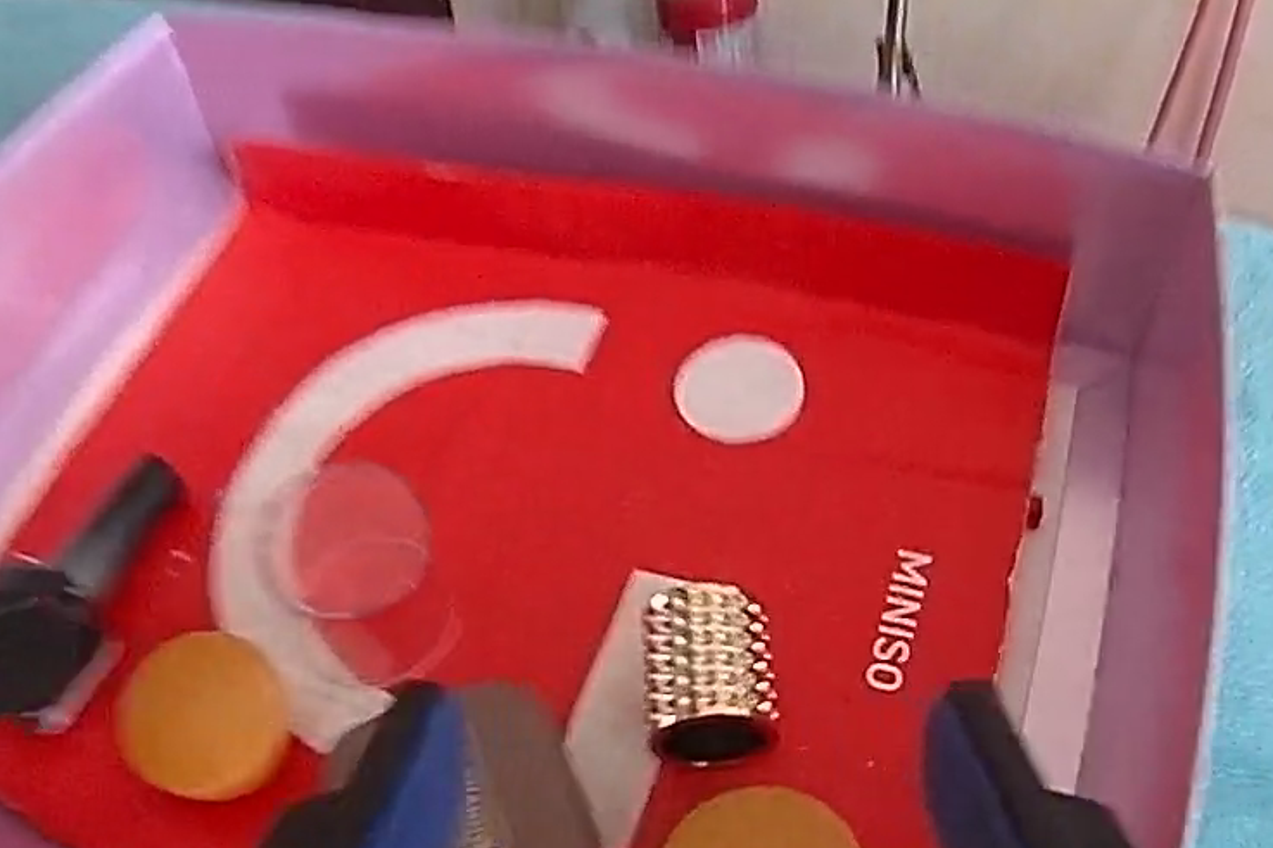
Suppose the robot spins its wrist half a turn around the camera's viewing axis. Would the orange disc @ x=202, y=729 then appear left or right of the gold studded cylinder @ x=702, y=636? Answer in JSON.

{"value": "right"}

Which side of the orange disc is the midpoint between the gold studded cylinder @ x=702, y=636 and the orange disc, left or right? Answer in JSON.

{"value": "right"}

